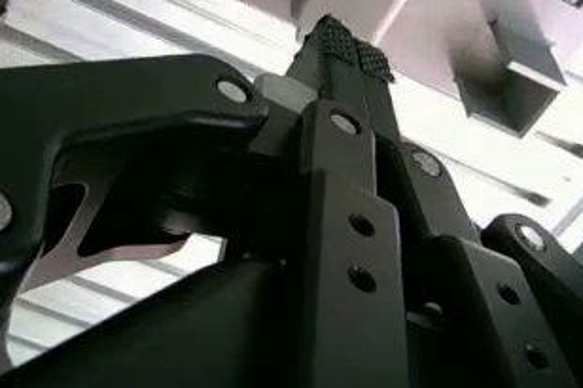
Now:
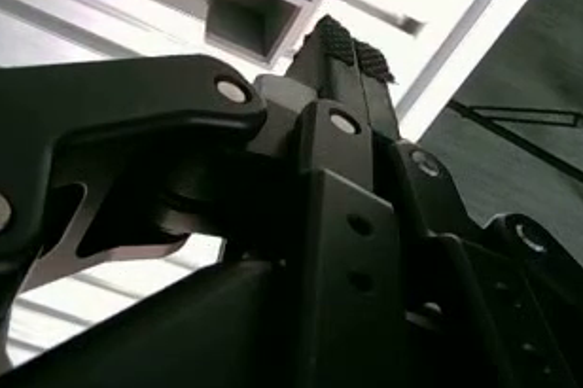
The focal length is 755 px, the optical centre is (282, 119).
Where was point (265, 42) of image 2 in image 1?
[512, 116]
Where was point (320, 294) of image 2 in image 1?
on the gripper
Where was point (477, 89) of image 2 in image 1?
hidden
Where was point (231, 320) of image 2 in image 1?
on the gripper
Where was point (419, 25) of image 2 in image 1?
out of view
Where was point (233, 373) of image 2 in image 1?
on the gripper
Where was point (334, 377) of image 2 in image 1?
on the gripper
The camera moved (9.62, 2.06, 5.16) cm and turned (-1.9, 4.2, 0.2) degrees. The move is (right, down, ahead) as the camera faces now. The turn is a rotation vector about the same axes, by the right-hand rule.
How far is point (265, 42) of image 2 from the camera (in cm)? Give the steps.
Match in image 1: (512, 116)
Lens distortion: small
Without the rotation = (512, 116) rotated by (1.9, -4.2, -0.2) degrees = (453, 91)
Shift in x = 453 − 265 = 188 px
Pixels from centre = 453 − 282 = 171 px
Depth = (focal length × move right − pixels from centre × move ahead) / shift = (755 × 9.62 − 171 × 5.16) / 188 = (7263.1 − 882.36) / 188 = 6380.74 / 188 = 33.9 cm
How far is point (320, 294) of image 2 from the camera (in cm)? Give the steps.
Match in image 1: it moves with the camera, so can't triangulate
Estimated depth ≈ 7.8 cm
